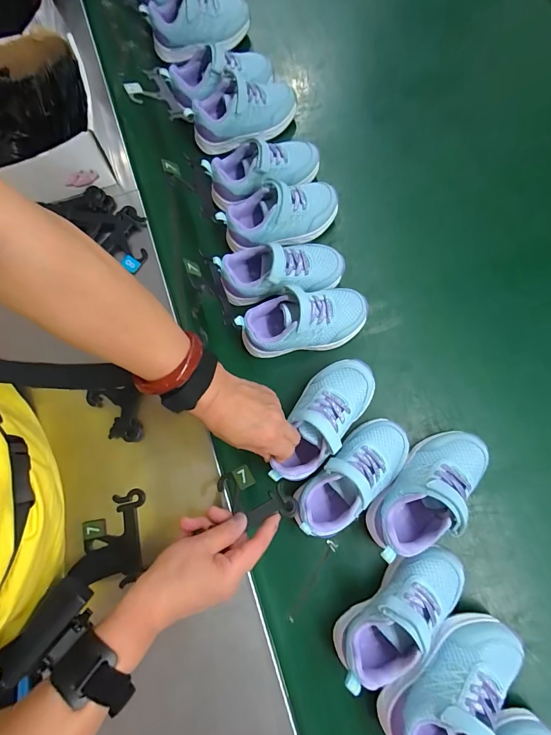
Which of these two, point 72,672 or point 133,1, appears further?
point 133,1

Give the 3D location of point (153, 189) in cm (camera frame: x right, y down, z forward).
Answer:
(-20.2, -29.5, 59.8)

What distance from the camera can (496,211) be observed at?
55.1cm

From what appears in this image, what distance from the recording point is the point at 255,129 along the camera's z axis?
0.542m

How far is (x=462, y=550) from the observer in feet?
1.425

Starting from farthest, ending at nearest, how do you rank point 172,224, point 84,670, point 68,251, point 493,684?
1. point 172,224
2. point 493,684
3. point 84,670
4. point 68,251

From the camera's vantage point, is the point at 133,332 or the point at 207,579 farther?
the point at 207,579

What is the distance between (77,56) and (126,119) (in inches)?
3.52

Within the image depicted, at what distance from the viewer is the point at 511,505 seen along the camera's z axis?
0.432 m

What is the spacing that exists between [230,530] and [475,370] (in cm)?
36.4

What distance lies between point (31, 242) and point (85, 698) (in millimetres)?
304

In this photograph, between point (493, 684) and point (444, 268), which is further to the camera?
point (444, 268)

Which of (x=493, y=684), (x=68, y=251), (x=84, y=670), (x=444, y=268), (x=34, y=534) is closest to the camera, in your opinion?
(x=68, y=251)

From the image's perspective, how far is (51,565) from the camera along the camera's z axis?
0.343 m

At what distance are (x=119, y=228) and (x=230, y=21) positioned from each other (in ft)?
1.241

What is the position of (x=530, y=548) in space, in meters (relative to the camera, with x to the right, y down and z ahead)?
(0.298, 0.212, 0.424)

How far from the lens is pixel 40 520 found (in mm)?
302

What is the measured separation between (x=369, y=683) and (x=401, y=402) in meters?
0.293

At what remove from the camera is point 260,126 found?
21.45 inches

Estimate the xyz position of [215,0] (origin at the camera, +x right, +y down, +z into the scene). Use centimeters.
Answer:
(-9.2, -56.3, 55.6)

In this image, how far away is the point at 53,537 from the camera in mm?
330

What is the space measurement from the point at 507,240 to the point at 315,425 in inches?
16.64

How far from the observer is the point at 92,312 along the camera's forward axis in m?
0.252
